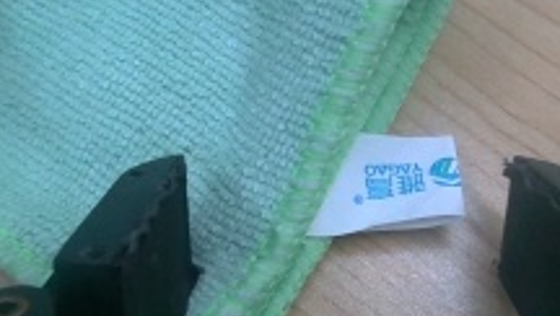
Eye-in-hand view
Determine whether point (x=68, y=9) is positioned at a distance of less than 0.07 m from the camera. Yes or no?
no
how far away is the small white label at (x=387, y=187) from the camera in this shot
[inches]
Estimated at 4.0 in.
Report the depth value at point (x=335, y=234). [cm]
Around 10.6 cm.
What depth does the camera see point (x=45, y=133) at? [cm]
I'd estimate 11.4 cm.
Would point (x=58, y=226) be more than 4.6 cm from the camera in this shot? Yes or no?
yes
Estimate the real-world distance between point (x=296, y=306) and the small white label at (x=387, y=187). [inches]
approx 1.1 in
